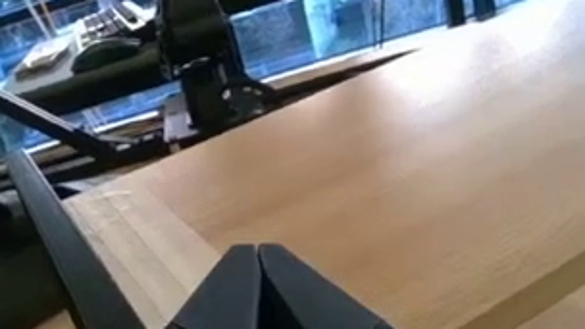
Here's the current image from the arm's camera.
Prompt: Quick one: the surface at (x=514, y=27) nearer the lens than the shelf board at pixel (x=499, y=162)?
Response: no

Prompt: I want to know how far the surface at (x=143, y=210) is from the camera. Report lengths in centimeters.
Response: 26.9 cm

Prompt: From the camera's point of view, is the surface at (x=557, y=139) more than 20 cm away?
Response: yes

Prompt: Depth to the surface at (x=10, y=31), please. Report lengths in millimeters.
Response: 3340 mm

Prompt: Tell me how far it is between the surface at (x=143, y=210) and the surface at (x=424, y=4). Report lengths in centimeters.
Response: 338.3 cm

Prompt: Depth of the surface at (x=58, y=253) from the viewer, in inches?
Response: 6.8 in

